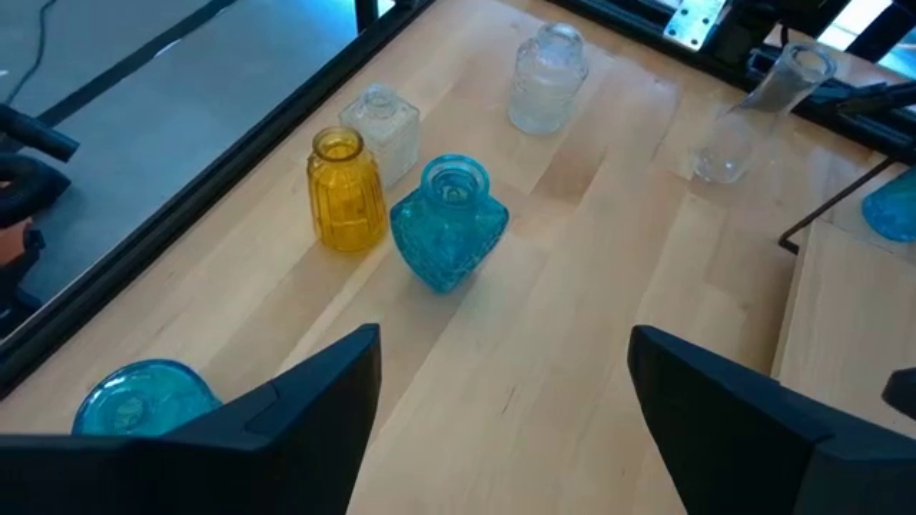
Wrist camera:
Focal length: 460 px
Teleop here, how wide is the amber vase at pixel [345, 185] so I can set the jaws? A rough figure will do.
Best guess: 5 cm.
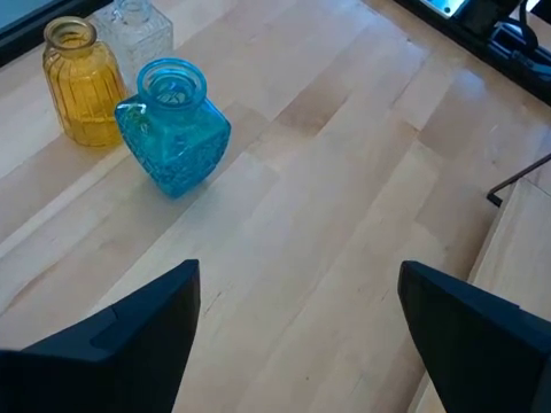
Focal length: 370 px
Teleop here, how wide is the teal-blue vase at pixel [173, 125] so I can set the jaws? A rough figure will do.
Best guess: 7 cm.
